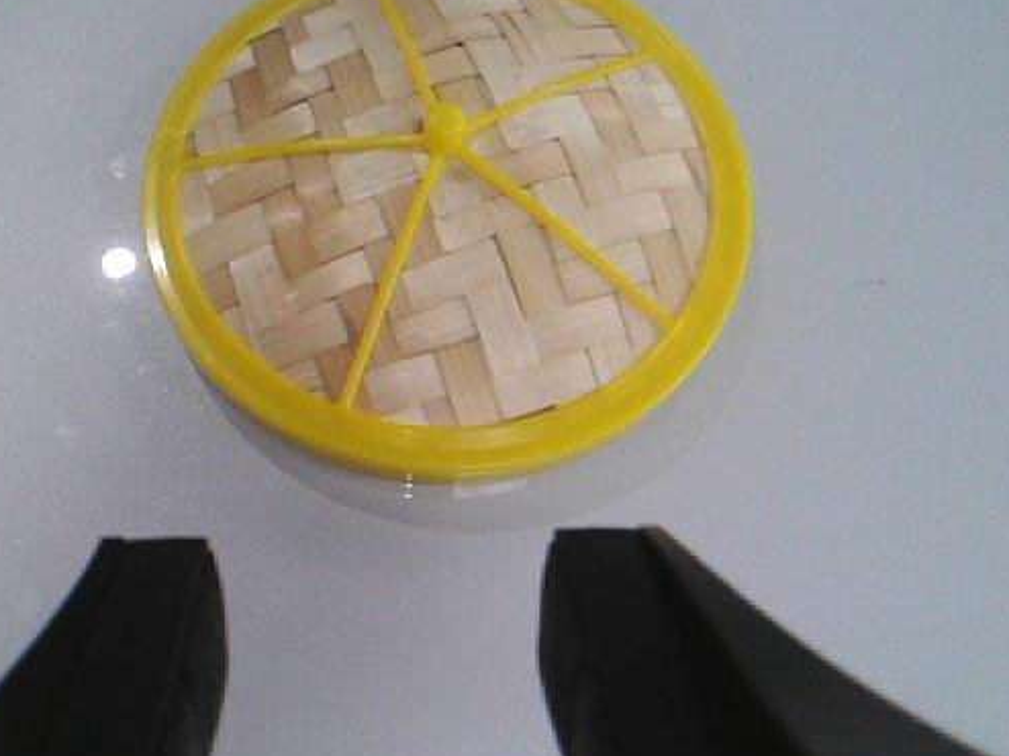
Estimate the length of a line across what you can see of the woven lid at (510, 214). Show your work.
True span ≈ 21.4 cm
Endpoints: (148, 214), (748, 214)
Apparent span = 748 - 148 = 600 px
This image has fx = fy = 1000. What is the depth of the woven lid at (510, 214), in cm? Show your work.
Depth = focal length * true span / apparent span = 1000 * 21.4 / 600 = 35.7 cm
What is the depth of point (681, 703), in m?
0.085
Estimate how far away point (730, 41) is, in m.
0.416
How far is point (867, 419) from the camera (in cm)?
34.4
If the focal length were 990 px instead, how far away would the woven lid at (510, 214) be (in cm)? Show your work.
Depth = focal length * true span / apparent span = 990 * 21.4 / 600 = 35.3 cm
